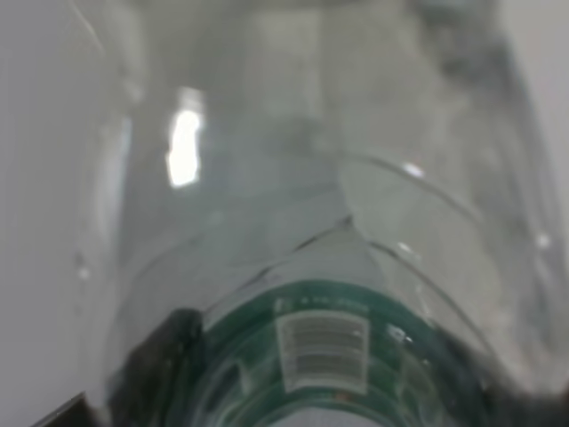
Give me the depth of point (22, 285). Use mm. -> 240 millimetres
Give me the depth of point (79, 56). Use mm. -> 244 millimetres
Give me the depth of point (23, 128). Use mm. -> 236 millimetres
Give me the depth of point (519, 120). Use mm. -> 244 millimetres
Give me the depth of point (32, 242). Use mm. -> 241 millimetres
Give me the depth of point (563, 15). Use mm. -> 194 millimetres
